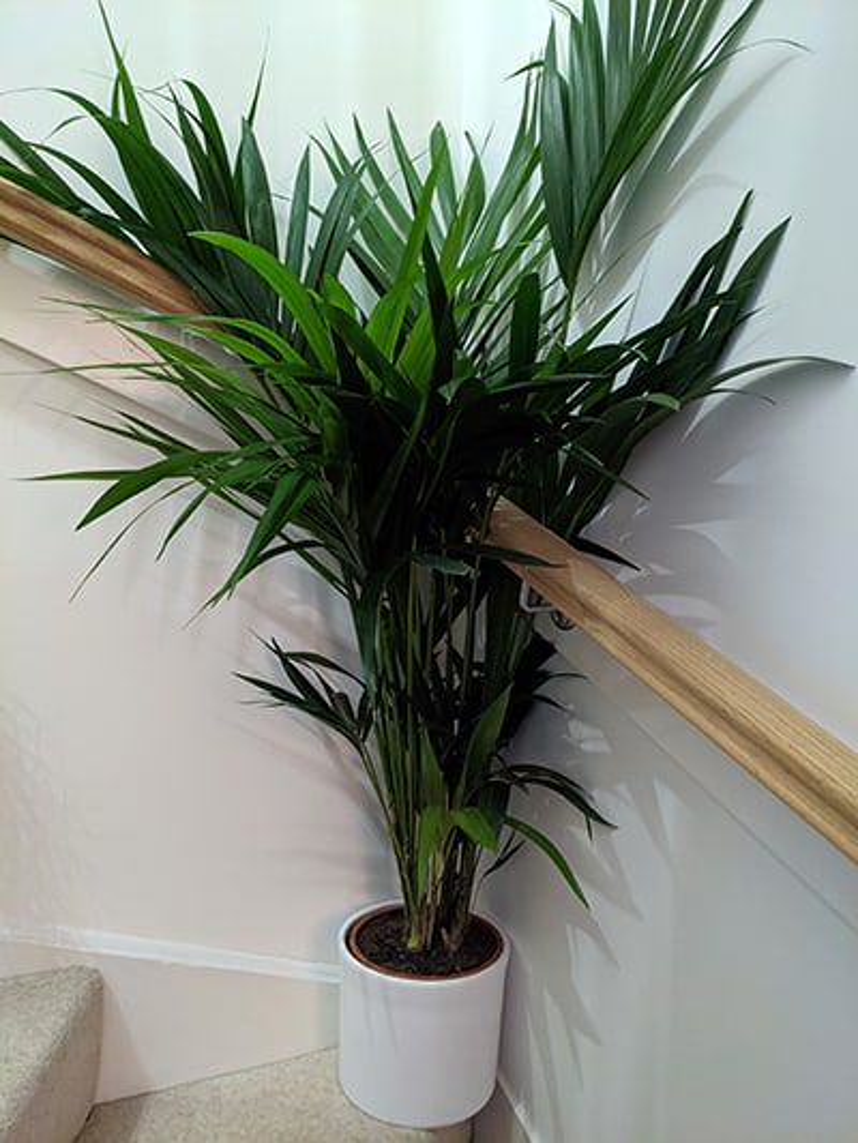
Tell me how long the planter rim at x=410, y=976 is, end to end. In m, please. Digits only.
0.23

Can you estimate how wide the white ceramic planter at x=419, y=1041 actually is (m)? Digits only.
0.24

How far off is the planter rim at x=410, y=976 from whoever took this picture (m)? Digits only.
2.08

